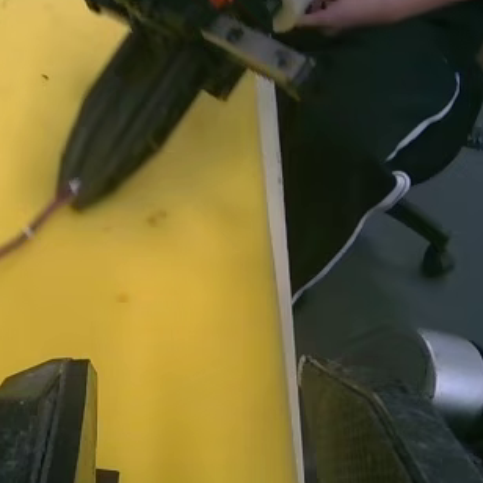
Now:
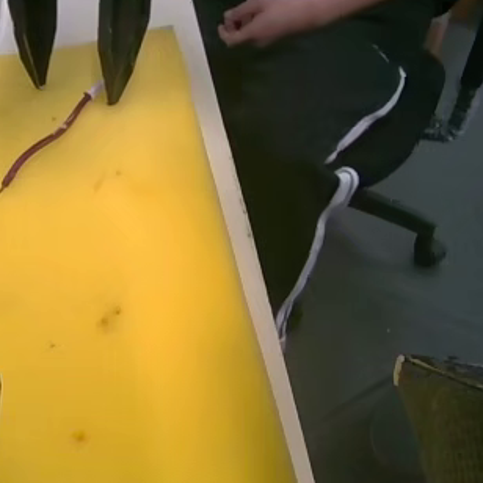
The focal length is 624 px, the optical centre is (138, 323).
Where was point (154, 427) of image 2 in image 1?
[181, 304]
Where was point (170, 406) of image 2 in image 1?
[195, 292]
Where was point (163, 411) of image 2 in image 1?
[190, 294]
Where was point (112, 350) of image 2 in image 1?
[155, 243]
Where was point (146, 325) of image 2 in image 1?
[186, 229]
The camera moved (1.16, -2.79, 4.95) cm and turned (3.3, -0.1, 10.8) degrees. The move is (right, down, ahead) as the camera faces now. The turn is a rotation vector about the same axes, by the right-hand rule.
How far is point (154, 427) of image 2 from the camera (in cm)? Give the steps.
In image 1: (181, 304)
Lens distortion: small
Without the rotation = (181, 304) rotated by (-3.3, 0.1, -10.8) degrees = (181, 332)
Parallax in y = 332 − 427 = -95 px
Pixels from centre = 332 − 323 = 9 px
Depth = (focal length × move down − pixels from centre × move ahead) ÷ parallax = (624 × (-2.79) − 9 × 4.95) ÷ (-95) = (-1740.96 − 44.55) ÷ (-95) = -1785.51 ÷ (-95) = 18.8 cm
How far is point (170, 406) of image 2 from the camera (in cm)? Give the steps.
In image 1: (195, 292)
Lens distortion: small
Without the rotation = (195, 292) rotated by (-3.3, 0.1, -10.8) degrees = (193, 318)
Parallax in y = 318 − 406 = -88 px
Pixels from centre = 318 − 323 = -5 px
Depth = (focal length × move down − pixels from centre × move ahead) ÷ parallax = (624 × (-2.79) − (-5) × 4.95) ÷ (-88) = (-1740.96 − (-24.75)) ÷ (-88) = -1716.21 ÷ (-88) = 19.5 cm
